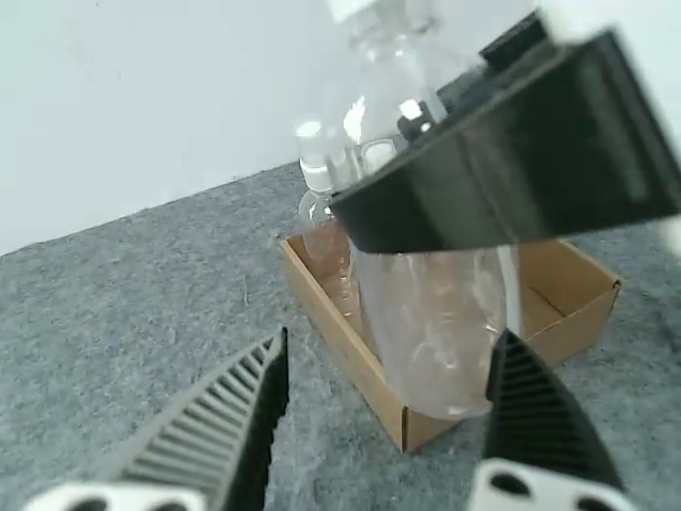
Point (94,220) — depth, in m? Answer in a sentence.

Point (94,220) lies at roughly 0.43 m from the camera.

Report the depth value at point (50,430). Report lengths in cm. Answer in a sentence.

Point (50,430) sits 28 cm from the camera.

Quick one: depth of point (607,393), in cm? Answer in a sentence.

The camera sees point (607,393) at a depth of 25 cm.

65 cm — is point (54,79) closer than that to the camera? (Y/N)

Y

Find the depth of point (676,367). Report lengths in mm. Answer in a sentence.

In this image, the depth of point (676,367) is roughly 258 mm.

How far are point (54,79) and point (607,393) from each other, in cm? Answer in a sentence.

As the crow flies, point (54,79) to point (607,393) is 43 cm.

